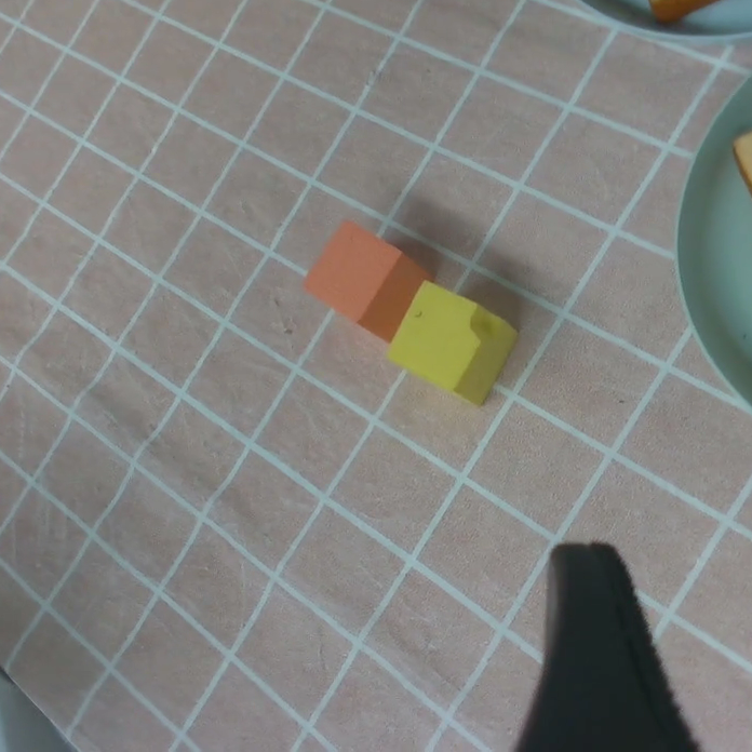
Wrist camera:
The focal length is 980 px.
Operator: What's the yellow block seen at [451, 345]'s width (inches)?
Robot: 1.8
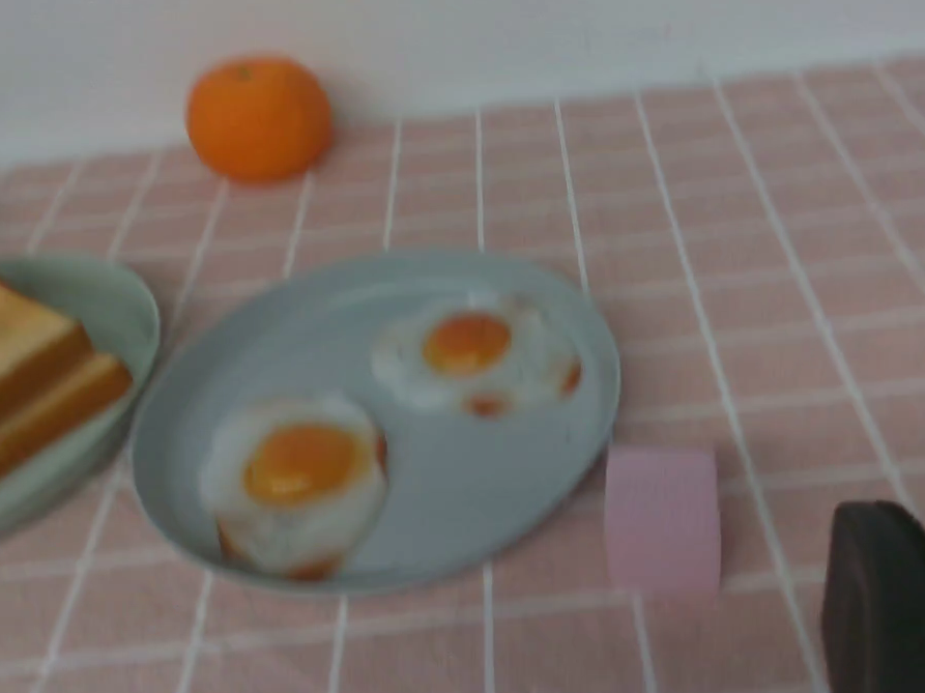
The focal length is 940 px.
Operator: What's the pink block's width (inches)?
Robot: 1.3
